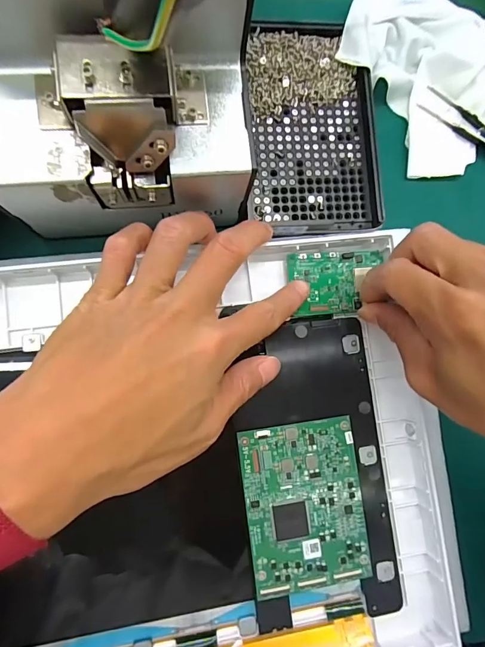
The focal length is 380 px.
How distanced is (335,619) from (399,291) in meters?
0.20

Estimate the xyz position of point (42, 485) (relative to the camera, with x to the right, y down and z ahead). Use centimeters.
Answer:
(-7.0, 5.7, 13.5)

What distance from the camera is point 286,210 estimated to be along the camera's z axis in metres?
0.25

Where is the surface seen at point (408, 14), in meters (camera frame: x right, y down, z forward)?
(0.118, -0.220, 0.274)

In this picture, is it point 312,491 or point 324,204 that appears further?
point 324,204

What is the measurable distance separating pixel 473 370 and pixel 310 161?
0.16 meters

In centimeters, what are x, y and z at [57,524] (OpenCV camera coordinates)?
(-6.8, 7.4, 14.2)

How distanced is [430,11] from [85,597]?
0.56 meters

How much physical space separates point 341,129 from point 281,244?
0.10 m

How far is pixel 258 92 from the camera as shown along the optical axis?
0.25 meters

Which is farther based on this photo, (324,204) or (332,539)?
(324,204)

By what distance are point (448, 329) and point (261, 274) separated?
0.12 metres

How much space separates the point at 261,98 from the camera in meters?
0.25

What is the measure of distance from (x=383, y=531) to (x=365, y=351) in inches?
4.37

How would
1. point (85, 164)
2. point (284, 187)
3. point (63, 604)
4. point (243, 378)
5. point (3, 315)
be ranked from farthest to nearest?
point (63, 604) → point (284, 187) → point (3, 315) → point (243, 378) → point (85, 164)

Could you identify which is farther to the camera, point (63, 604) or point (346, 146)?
point (63, 604)

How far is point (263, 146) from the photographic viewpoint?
0.25 m

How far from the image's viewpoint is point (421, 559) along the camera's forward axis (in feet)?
0.80

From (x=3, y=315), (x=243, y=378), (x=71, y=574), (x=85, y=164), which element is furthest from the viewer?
(x=71, y=574)

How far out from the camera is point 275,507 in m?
0.23

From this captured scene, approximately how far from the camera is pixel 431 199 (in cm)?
27.4

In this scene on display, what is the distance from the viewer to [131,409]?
0.15 metres

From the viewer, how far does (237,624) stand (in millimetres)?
225
